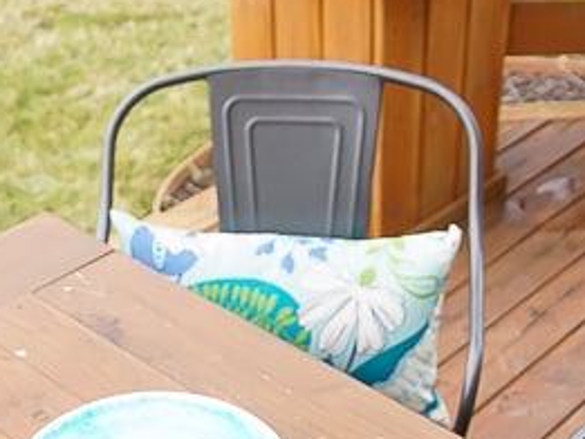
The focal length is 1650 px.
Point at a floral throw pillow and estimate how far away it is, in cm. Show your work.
Position in the image: (321, 296)
Edge pixels: (115, 229), (433, 332)
Size in pixels = sqrt((433 - 115)^2 + (332 - 229)^2) = 334 px
Physical size ≈ 37.0 cm
Distance = focal length * physical size / size in pixels = 1650 * 37.0 / 334 = 182.8 cm
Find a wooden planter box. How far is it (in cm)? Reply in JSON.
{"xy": [386, 14], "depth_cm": 255.1}
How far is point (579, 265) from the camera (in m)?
2.820
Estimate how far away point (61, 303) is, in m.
1.676
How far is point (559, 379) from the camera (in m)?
2.511
